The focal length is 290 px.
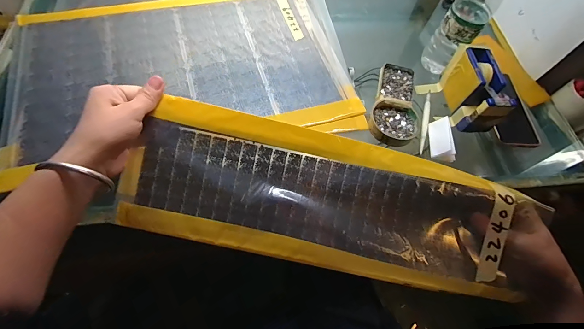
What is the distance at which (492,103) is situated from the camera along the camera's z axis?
43.0 centimetres

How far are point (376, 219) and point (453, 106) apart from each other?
12.21 inches

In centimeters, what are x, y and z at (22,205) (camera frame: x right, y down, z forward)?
(-21.1, 3.2, 22.6)

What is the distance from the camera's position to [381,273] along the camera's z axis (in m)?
0.333

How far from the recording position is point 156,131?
32.2 cm

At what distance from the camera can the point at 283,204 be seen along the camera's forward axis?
33.8 cm

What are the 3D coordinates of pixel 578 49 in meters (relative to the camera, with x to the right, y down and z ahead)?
(0.523, -0.209, 0.528)

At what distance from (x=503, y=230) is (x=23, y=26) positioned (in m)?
0.812

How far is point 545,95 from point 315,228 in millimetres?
557

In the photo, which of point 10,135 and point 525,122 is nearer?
point 10,135

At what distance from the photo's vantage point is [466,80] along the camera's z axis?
0.487 metres

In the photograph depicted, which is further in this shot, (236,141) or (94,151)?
(236,141)

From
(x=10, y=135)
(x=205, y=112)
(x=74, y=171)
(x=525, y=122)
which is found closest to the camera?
(x=74, y=171)

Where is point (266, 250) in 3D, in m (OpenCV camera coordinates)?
(-0.029, 0.100, 0.335)

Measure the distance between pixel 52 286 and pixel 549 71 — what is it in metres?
0.919

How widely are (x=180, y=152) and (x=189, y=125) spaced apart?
0.033 metres

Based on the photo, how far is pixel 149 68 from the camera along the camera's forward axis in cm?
50.4

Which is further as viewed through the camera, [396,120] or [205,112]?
[396,120]

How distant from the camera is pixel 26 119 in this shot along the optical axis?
1.420 feet

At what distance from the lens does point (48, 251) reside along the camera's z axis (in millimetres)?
242

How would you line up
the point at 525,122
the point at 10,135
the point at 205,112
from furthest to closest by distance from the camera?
the point at 525,122 → the point at 10,135 → the point at 205,112

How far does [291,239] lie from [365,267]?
92 millimetres

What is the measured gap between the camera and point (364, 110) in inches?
19.52
